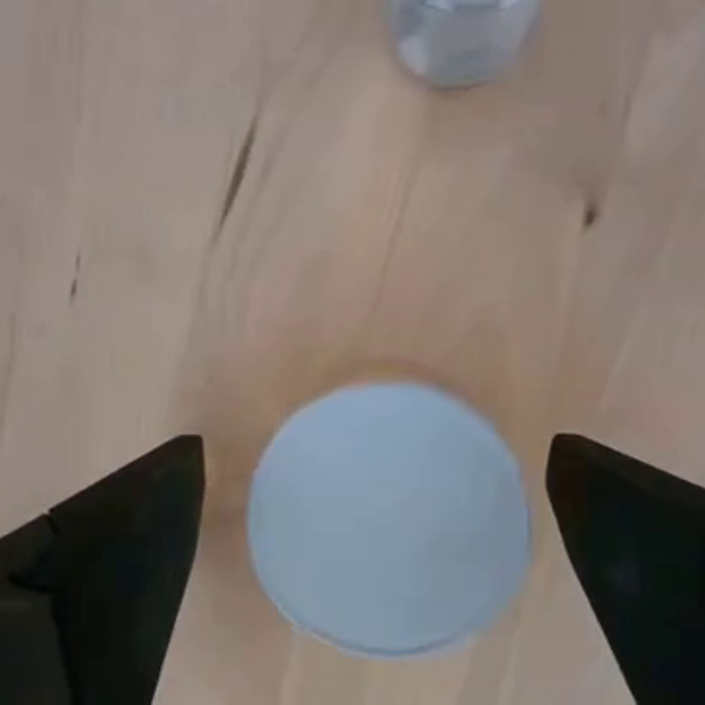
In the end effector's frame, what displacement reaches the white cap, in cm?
Right: 0.3 centimetres, down: 0.0 centimetres, back: 1.3 centimetres.
